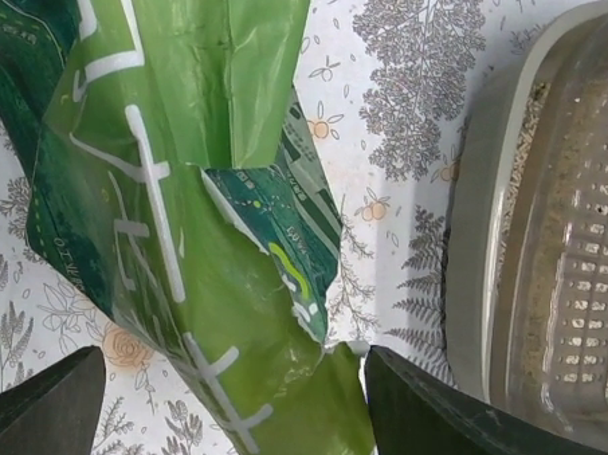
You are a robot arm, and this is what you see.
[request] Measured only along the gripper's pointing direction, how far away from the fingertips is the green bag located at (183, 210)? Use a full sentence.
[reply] The forward offset of the green bag located at (183, 210) from the gripper's fingertips along the gripper's pointing direction is 0.3 inches.
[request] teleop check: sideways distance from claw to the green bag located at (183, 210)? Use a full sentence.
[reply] The off-center distance of the green bag located at (183, 210) from the gripper centerline is 0.4 inches to the left.
